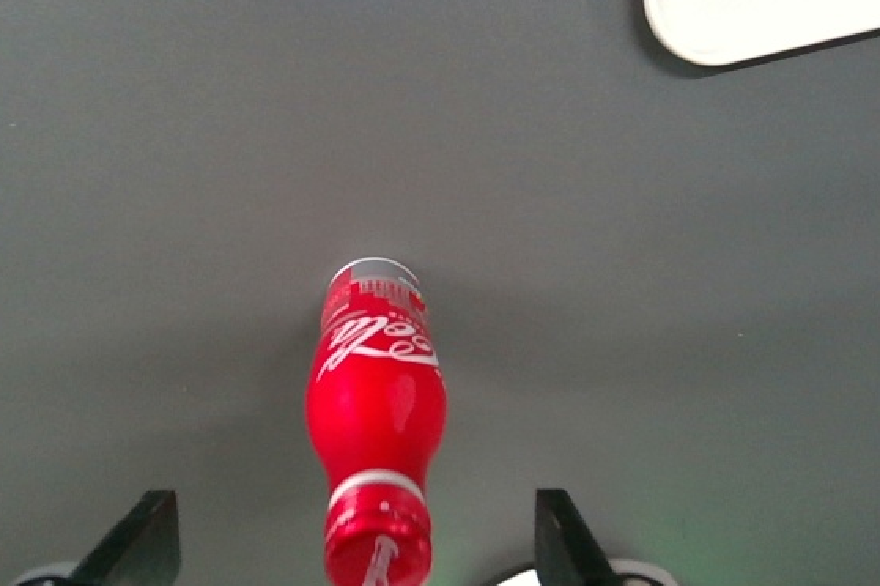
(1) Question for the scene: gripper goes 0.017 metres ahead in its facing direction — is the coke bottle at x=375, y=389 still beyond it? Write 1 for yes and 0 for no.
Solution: 1
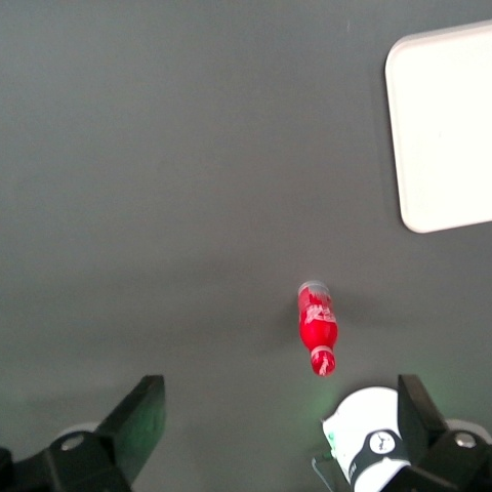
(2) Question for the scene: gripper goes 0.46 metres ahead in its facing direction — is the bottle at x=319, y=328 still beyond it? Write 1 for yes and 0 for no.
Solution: 0
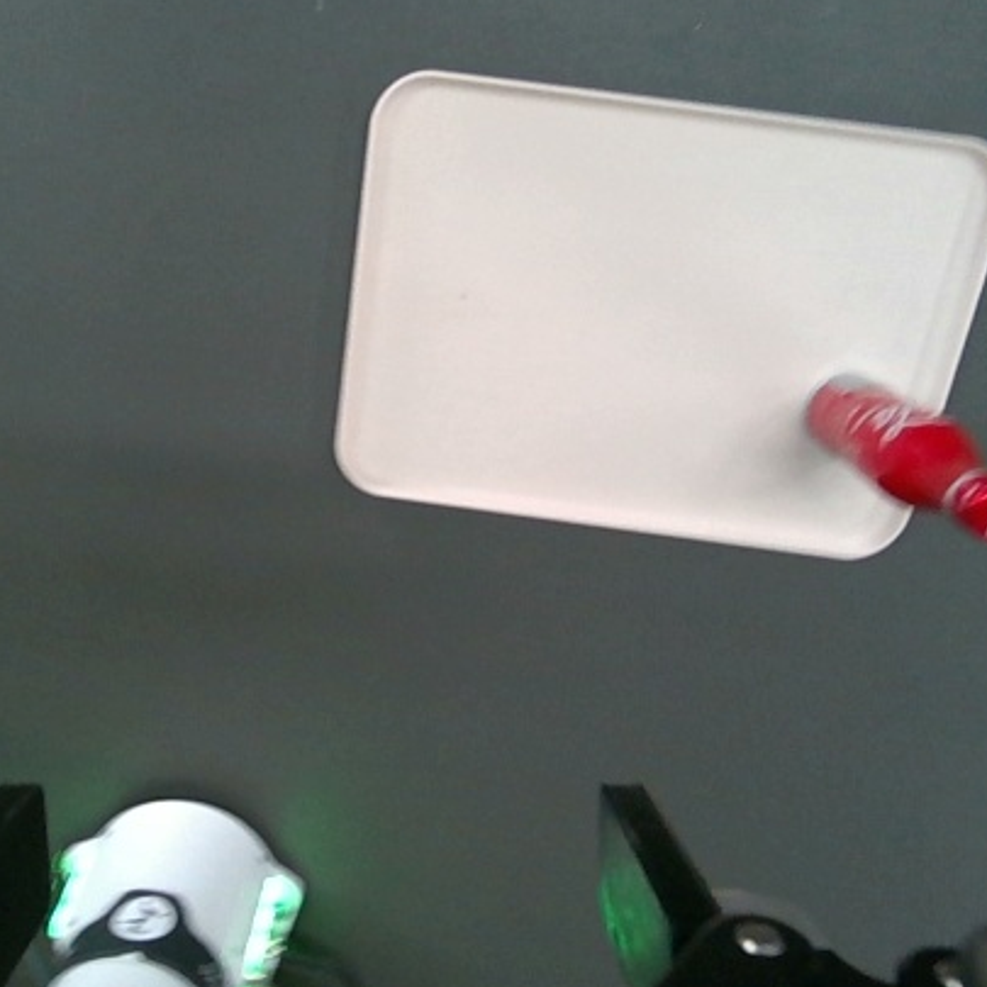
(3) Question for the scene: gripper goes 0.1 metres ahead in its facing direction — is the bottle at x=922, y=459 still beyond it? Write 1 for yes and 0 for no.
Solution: 1
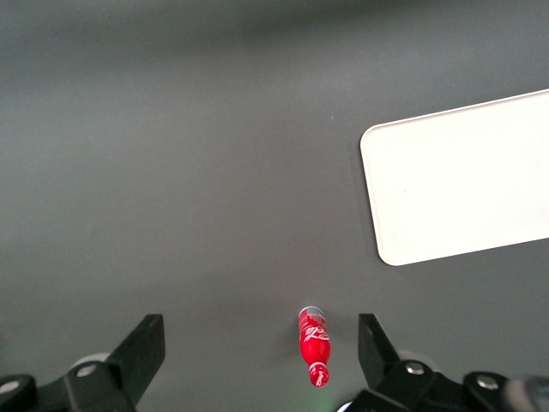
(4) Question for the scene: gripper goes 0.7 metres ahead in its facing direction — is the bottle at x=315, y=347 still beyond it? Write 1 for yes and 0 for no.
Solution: 0
